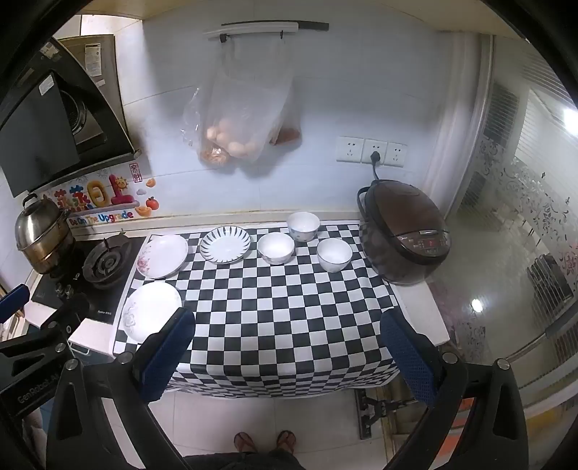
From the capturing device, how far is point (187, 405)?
3.019 feet

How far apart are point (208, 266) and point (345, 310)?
43.9 centimetres

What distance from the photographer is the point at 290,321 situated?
551mm

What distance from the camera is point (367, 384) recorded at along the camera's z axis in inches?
23.49

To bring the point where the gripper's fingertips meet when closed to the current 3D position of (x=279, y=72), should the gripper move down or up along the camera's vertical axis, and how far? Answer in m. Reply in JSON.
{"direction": "up", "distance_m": 0.468}

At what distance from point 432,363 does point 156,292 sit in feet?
2.322

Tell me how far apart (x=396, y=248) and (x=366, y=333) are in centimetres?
22.8

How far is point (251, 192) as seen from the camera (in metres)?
0.769

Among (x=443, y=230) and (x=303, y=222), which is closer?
(x=443, y=230)

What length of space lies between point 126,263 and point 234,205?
46.7cm

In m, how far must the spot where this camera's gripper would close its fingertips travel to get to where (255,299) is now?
0.491

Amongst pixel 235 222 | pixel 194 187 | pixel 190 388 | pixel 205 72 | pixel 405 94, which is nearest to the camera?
pixel 205 72

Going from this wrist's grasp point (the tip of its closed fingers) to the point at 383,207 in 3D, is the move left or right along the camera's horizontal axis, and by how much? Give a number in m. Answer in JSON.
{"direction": "right", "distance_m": 0.260}

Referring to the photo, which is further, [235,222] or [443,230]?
[235,222]

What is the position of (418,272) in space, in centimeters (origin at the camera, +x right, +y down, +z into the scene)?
(35.3, 7.3, 52.7)

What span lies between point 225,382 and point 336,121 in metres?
0.809

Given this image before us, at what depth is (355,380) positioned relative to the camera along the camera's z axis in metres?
0.542

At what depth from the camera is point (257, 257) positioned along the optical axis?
0.710 meters

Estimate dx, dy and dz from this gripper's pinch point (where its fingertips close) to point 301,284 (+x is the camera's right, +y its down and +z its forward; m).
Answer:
(0.037, 0.076, 0.508)

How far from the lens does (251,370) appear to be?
1.493ft

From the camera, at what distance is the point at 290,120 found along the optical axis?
1.928 ft

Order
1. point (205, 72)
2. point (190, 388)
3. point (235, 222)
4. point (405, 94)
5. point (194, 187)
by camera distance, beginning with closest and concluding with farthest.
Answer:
point (205, 72), point (405, 94), point (190, 388), point (194, 187), point (235, 222)

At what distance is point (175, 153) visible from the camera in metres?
0.631

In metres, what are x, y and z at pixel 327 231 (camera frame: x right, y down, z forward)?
(0.145, -0.053, 0.812)

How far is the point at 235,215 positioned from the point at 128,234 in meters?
0.509

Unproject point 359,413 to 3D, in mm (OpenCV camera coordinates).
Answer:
(383, 897, 895)

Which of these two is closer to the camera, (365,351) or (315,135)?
(365,351)
